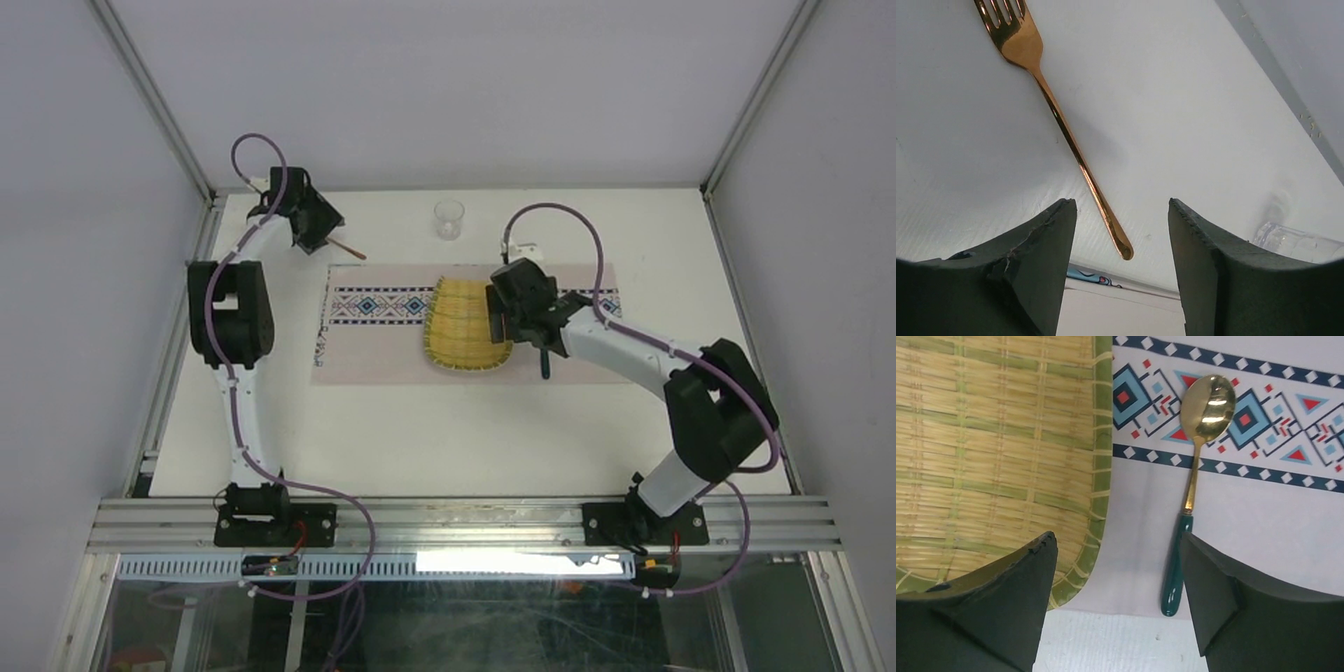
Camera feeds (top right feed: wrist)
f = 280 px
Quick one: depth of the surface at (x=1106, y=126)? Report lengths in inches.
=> roughly 7.1 inches
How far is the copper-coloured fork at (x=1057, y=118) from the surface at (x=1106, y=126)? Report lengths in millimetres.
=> roughly 34 millimetres
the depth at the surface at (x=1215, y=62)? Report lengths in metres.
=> roughly 0.215 metres
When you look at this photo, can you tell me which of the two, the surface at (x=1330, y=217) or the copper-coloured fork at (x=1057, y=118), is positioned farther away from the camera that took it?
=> the surface at (x=1330, y=217)
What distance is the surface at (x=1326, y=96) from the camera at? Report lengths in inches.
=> roughly 10.9 inches
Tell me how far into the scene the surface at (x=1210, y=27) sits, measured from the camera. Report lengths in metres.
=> roughly 0.204 metres
